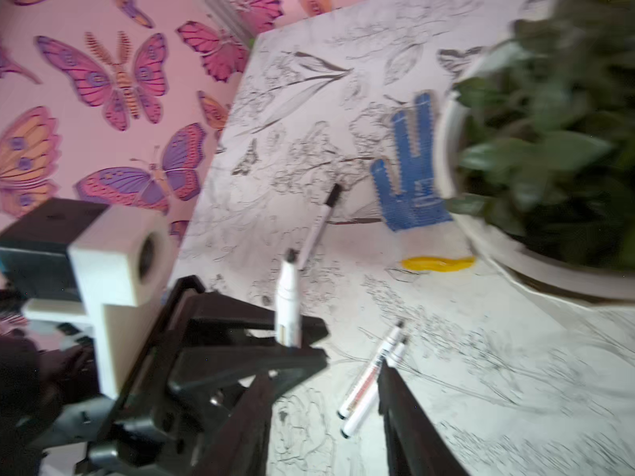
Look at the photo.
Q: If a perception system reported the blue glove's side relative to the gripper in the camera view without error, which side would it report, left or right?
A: right
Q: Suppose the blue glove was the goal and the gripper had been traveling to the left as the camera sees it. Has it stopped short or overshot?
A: overshot
